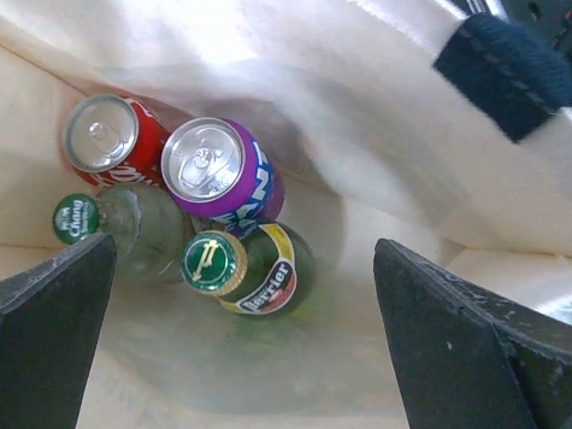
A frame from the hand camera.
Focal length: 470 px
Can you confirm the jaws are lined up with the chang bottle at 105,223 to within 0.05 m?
No.

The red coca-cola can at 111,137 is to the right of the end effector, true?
No.

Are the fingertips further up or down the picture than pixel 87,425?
Up.

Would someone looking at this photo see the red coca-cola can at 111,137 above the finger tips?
Yes.

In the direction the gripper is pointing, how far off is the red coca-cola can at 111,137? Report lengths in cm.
14.4 cm.

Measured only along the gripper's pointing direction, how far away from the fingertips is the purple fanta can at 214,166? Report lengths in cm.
11.4 cm.

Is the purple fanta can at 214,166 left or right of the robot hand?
Left.

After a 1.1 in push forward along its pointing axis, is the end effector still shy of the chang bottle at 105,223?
Yes.

